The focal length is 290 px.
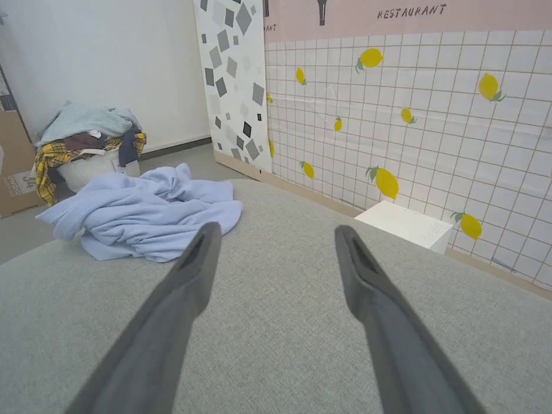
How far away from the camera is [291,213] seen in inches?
18.45

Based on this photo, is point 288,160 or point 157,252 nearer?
point 157,252

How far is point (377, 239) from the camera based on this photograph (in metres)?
0.401

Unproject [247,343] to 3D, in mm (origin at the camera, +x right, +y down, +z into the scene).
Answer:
(-25, 121, 255)

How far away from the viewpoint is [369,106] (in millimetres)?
889

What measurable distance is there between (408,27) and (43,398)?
0.958 m

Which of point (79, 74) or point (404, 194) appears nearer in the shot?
point (404, 194)

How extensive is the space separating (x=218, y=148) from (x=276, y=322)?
152.9 cm

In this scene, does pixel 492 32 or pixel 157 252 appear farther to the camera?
pixel 492 32

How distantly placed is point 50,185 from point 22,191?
19.2 centimetres

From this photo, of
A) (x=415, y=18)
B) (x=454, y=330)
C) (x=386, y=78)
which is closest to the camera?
(x=454, y=330)

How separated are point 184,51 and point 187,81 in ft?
0.589

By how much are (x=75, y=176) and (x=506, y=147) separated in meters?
1.604

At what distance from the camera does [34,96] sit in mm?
1381

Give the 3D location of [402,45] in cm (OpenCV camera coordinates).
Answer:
(33.3, -42.7, 75.7)

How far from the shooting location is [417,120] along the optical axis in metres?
0.796

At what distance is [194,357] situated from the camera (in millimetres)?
246

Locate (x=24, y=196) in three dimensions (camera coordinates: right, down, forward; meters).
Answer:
(-1.238, -0.052, 1.348)

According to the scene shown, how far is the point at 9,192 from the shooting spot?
4.261ft

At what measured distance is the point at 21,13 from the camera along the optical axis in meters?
1.242

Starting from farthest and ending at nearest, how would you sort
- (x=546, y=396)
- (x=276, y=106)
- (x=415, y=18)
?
(x=276, y=106) > (x=415, y=18) > (x=546, y=396)

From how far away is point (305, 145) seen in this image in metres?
1.149

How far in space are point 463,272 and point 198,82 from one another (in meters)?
1.996
